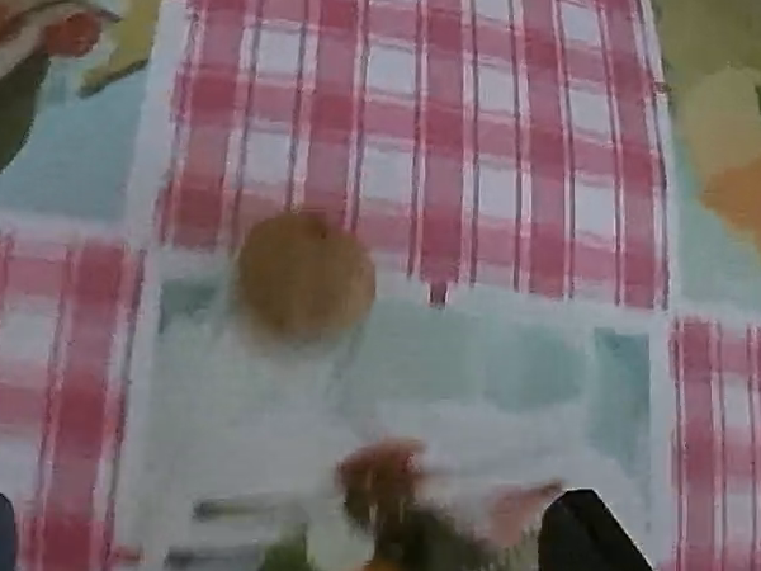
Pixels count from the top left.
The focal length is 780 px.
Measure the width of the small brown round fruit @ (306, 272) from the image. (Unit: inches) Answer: 1.0 inches
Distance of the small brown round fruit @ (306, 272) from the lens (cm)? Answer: 14.3 centimeters
